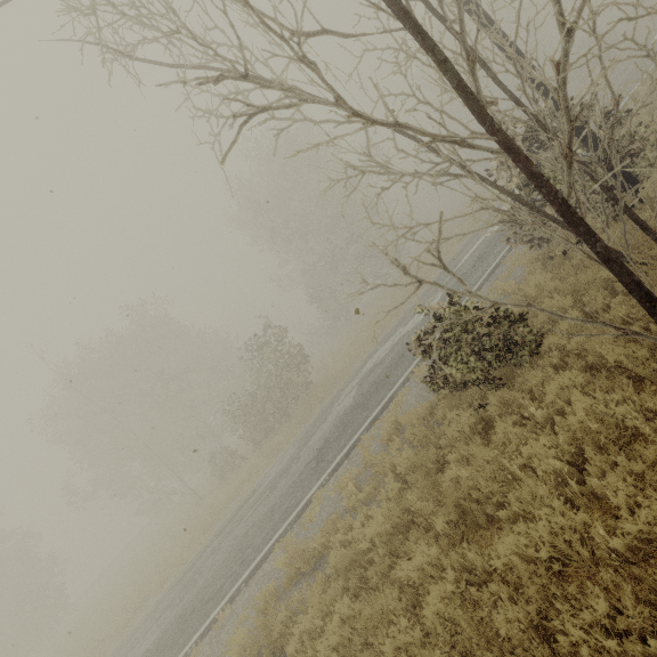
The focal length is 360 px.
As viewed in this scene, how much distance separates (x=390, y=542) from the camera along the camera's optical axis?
20.2ft

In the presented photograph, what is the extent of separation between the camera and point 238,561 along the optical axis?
1066 centimetres

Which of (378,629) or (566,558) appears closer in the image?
(566,558)

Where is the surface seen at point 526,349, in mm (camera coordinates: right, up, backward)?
(3495, -368, -6550)

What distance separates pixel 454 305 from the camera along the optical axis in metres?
7.06

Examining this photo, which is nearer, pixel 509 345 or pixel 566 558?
pixel 566 558

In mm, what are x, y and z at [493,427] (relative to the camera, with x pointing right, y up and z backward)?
(3000, -1796, -6785)

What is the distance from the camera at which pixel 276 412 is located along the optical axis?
22016mm

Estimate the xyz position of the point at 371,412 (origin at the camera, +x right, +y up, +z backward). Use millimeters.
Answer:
(1323, -2619, -11555)

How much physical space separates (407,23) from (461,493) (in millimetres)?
5878

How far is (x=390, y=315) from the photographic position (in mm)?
22724

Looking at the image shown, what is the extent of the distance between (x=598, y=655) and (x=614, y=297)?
19.4 ft

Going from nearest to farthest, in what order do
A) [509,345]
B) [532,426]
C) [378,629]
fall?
1. [378,629]
2. [532,426]
3. [509,345]

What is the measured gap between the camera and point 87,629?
75.1 feet

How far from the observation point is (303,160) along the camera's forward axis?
99.6ft

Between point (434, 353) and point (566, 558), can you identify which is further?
point (434, 353)

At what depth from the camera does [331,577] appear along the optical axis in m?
6.96

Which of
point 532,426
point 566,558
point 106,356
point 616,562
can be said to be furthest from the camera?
point 106,356

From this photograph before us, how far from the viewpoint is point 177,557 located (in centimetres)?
1768

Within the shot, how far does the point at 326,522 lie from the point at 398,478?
175cm

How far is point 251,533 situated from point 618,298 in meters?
11.4
